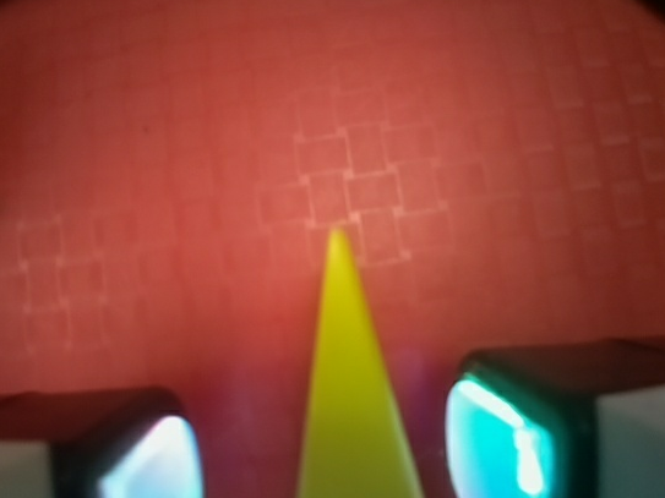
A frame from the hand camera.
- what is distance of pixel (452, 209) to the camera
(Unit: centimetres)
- 8.0 centimetres, roughly.
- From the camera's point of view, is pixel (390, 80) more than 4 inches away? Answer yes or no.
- no
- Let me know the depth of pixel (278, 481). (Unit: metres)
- About 0.073 metres from the camera.
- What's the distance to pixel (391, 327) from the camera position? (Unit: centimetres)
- It's 7.7 centimetres away.
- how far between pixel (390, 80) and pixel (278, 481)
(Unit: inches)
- approx 3.3 inches
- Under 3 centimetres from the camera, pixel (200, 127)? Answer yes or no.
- no
